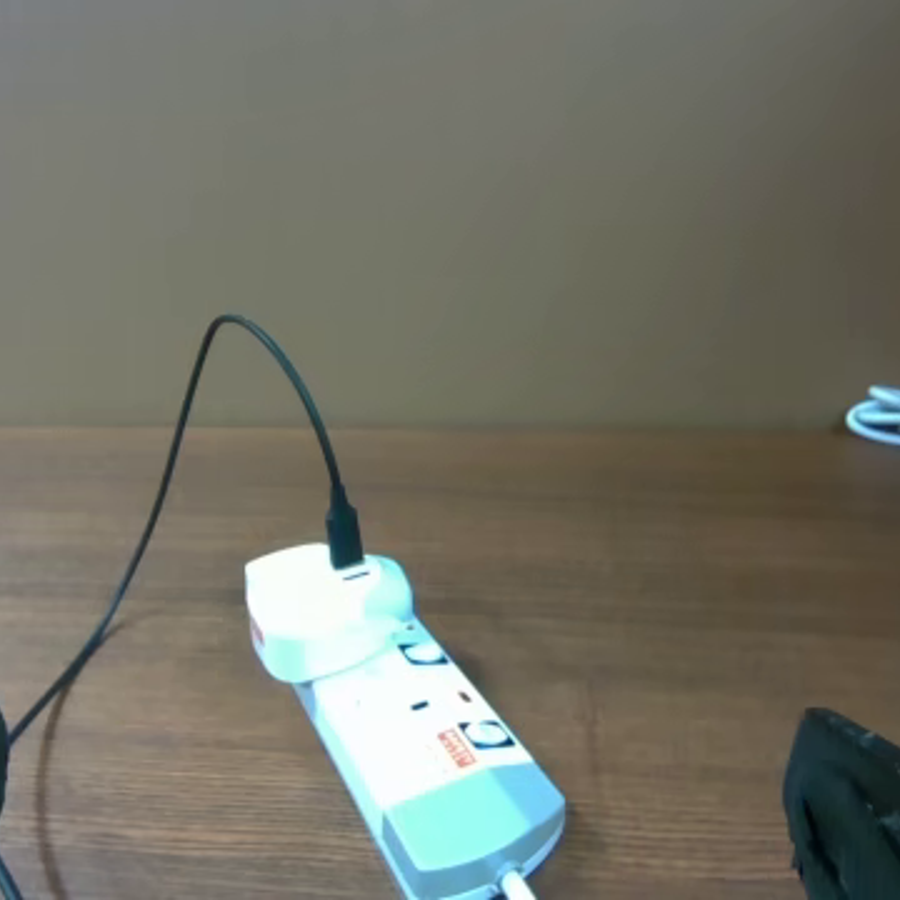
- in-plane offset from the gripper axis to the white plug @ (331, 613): 2.9 cm left and 13.3 cm down.
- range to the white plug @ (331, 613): 33.9 cm.
